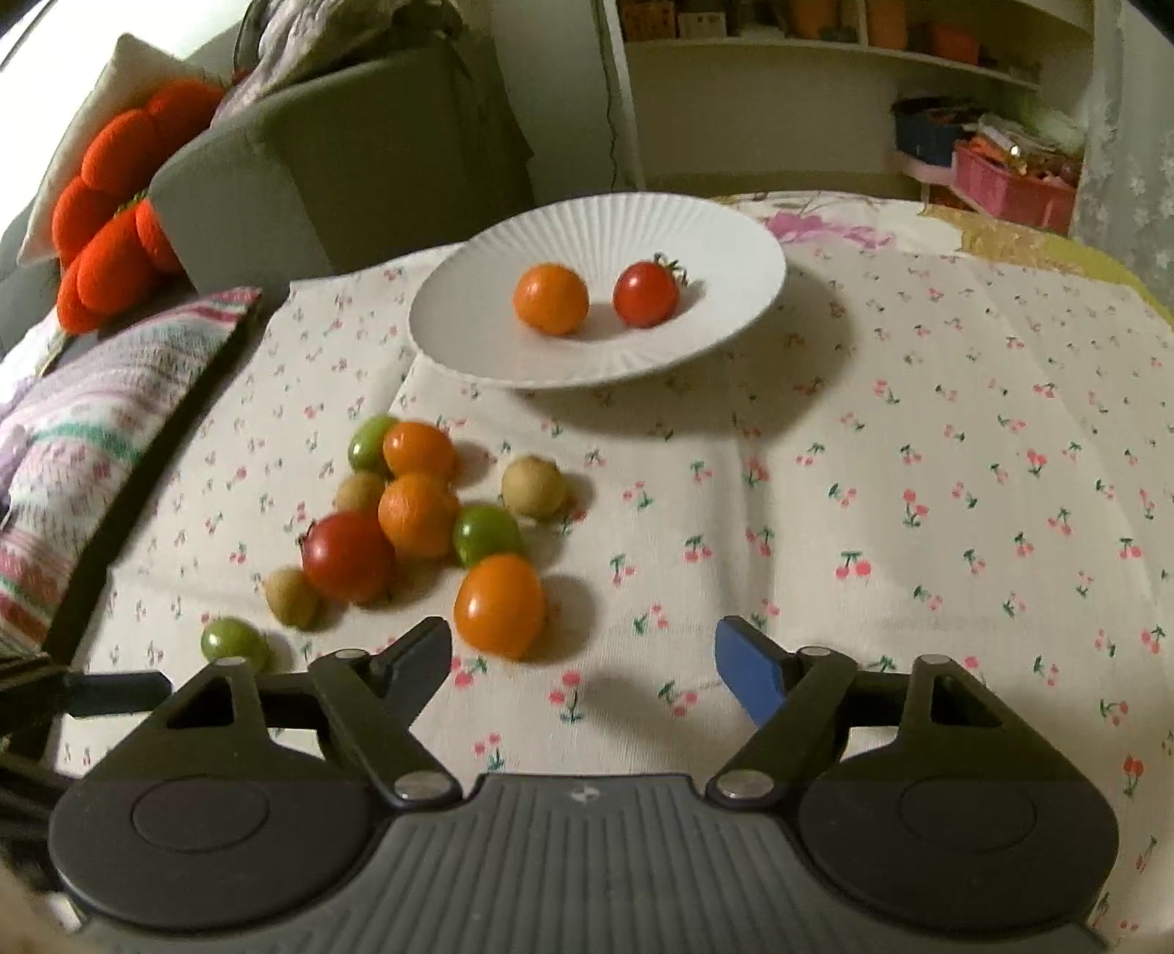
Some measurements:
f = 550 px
(1) To approach the cherry-print cloth at <931, 455>, should a gripper at the image's centre head right or left in the picture?
A: left
B: right
Solution: B
(2) Assuming x increases rightward, does the red tomato at <348, 558> have a smaller x-coordinate than the image's centre pixel?
A: no
B: yes
Solution: B
